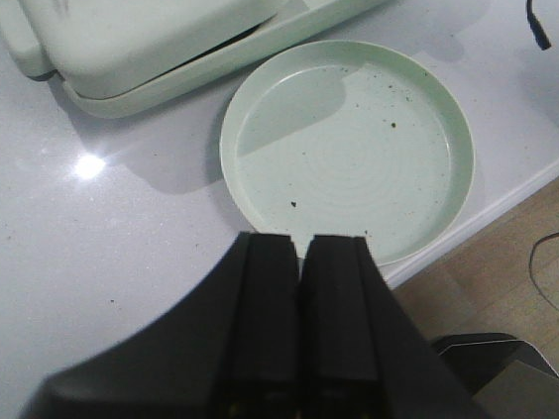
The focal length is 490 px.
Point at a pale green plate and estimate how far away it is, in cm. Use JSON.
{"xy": [345, 141], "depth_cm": 38.0}
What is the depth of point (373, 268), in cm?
9.9
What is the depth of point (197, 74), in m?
0.343
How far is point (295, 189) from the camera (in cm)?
36.0
